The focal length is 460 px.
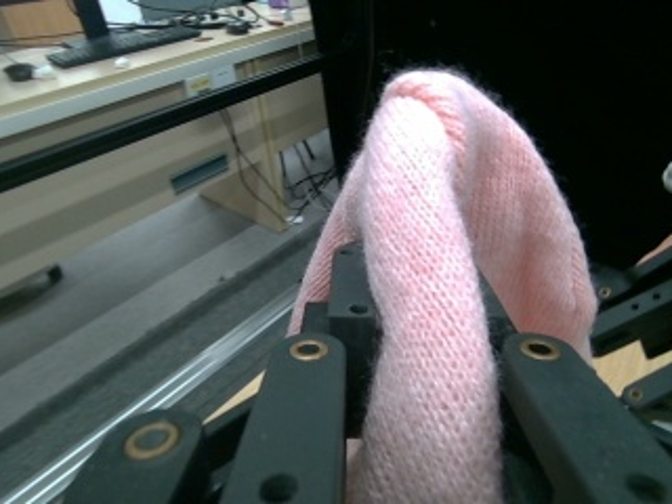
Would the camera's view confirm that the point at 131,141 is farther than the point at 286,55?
No

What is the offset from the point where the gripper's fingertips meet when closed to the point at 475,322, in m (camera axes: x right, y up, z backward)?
(0.010, -0.005, 0.036)

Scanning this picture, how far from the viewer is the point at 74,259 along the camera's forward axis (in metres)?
1.767

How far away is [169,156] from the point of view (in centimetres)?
137.4

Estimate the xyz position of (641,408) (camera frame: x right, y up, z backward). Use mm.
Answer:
(125, -64, -181)

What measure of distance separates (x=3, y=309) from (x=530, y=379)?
1.898 metres

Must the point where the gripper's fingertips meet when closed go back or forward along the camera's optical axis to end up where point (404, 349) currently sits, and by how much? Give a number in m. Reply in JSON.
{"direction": "back", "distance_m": 0.036}

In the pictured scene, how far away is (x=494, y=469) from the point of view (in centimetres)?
6.9

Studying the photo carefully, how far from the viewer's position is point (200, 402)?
1.215m

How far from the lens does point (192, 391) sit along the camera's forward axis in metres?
1.244

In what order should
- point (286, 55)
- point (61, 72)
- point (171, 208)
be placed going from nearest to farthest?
point (61, 72) → point (286, 55) → point (171, 208)

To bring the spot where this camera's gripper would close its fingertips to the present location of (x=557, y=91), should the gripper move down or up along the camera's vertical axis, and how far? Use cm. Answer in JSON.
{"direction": "up", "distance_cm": 42.4}

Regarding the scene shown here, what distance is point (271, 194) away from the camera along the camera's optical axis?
1768 millimetres

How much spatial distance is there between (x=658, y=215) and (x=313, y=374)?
54.68 inches

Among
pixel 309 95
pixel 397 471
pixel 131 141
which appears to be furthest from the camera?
pixel 309 95

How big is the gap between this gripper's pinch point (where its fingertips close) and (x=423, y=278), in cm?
3.3

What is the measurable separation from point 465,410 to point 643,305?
18.7 cm

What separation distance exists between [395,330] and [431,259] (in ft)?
0.047

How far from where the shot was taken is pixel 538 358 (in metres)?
0.070

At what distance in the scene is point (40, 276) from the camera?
1.690 m

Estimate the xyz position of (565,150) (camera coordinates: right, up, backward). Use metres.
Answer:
(0.633, 0.280, -1.227)

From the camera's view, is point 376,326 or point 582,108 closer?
point 376,326

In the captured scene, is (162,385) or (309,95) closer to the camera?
(162,385)

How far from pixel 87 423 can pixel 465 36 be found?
1.420m

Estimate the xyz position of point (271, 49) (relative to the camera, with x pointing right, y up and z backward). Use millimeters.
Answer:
(-205, 653, -1471)

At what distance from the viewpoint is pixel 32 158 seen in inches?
31.81
